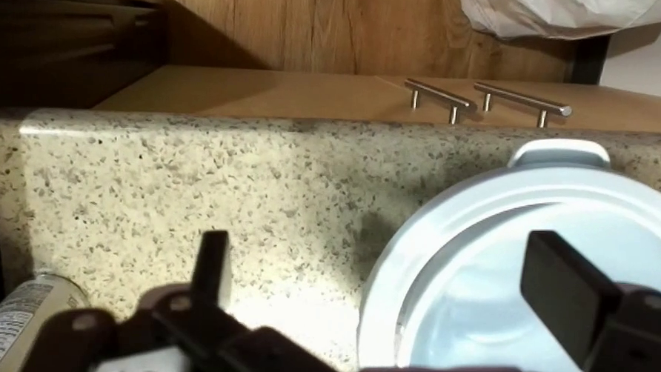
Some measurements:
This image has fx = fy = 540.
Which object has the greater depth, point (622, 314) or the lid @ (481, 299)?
lid @ (481, 299)
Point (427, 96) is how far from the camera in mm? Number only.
664
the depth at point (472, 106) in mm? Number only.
569
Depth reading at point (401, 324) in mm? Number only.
279
